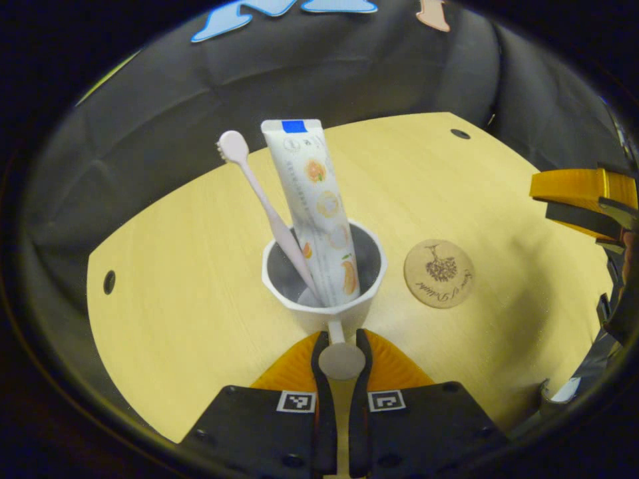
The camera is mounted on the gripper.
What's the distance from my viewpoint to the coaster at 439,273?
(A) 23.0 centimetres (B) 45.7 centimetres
A
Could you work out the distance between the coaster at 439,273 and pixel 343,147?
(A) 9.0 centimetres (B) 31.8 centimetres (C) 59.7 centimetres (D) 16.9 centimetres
B
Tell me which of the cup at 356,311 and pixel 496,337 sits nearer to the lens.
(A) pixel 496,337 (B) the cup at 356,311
B
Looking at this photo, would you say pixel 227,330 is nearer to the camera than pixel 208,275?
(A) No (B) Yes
B
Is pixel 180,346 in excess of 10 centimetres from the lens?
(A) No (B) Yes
B
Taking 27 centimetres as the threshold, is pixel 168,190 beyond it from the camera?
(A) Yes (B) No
A
